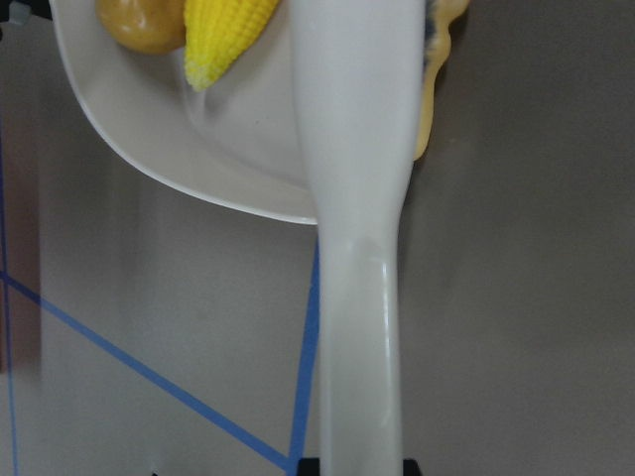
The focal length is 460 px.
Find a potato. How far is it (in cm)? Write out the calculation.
Location: (149, 27)
Edges: (105, 27), (184, 27)
Apparent size = 184 - 105 = 79 px
Real size ≈ 3.9 cm
Distance from the camera = focal length × real size / apparent size = 460 × 3.9 / 79 = 22.7 cm
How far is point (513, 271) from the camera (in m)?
0.19
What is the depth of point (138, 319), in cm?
35.2
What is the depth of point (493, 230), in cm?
18.8
